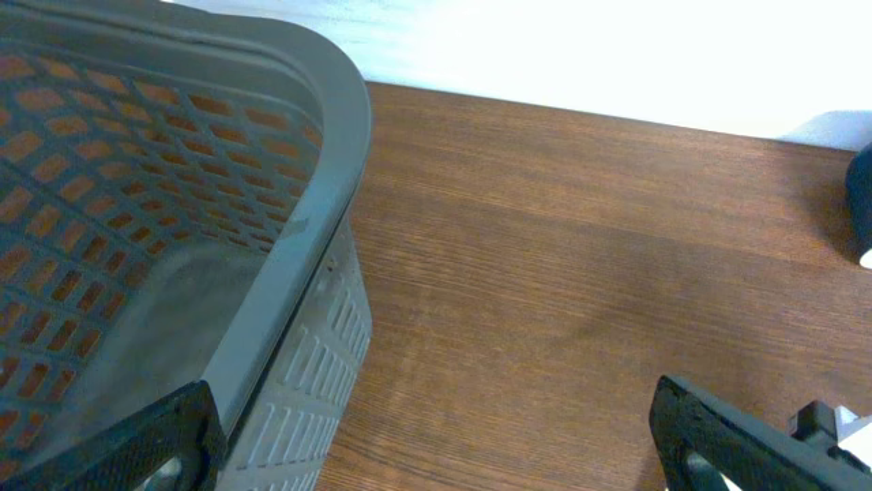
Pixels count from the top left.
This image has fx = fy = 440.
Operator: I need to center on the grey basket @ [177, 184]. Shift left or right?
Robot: Left.
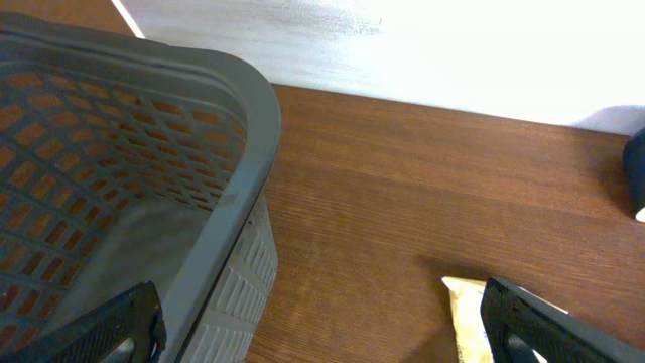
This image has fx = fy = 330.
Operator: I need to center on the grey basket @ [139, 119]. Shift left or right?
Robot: Left.
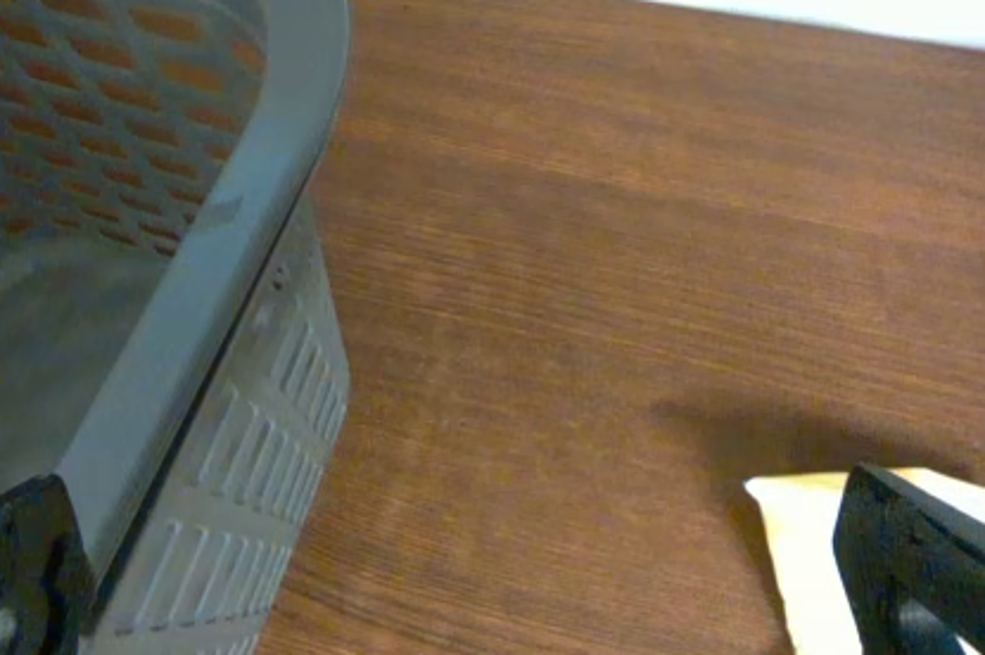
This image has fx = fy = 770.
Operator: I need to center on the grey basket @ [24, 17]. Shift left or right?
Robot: Left.
